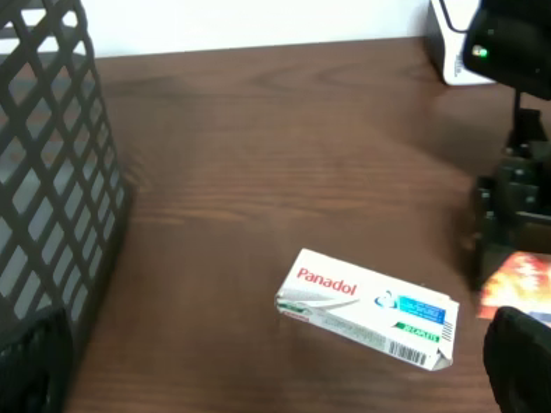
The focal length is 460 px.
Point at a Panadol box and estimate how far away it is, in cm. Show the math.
Position in the image: (393, 315)
Edge pixels: (285, 279), (454, 338)
Size in the image = √((454 - 285)² + (338 - 279)²) = 179 px
True size ≈ 12.8 cm
Distance = focal length × true size / size in the image = 460 × 12.8 / 179 = 32.9 cm
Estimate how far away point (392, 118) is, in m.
0.531
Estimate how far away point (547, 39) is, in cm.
25.1
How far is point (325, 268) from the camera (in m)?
0.361
